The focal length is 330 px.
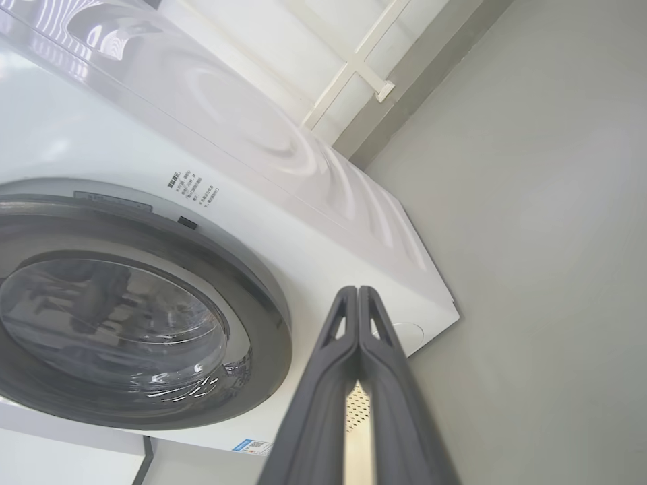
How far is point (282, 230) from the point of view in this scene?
1.380ft

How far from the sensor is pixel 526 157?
0.65 metres

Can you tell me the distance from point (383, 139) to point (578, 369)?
976mm

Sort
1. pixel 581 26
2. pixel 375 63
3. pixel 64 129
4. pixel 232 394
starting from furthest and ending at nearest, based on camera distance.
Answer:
1. pixel 375 63
2. pixel 581 26
3. pixel 232 394
4. pixel 64 129

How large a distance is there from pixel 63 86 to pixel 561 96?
808mm

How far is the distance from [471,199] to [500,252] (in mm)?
178

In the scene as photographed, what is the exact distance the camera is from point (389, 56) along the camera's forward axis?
4.243 feet

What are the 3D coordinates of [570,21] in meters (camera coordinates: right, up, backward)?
(0.566, 0.511, -0.739)

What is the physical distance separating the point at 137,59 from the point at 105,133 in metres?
0.15

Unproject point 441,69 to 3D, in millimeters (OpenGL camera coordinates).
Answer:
(377, 562, -1084)

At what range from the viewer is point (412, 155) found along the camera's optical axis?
1.03m

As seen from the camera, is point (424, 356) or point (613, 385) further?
point (424, 356)

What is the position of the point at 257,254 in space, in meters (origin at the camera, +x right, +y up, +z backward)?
(-0.087, -0.016, -0.439)

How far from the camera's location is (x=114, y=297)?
46.0 centimetres

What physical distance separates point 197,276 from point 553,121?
27.95 inches

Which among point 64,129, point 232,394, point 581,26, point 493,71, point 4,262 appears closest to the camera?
point 64,129

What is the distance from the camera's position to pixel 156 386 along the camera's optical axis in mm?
577

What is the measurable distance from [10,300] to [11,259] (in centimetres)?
9.5

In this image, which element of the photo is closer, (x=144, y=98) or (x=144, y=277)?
(x=144, y=98)

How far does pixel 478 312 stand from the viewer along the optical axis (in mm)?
560

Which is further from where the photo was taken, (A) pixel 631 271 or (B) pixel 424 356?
(B) pixel 424 356

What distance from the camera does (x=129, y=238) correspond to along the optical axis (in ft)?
1.20

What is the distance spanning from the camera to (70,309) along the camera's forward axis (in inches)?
18.35
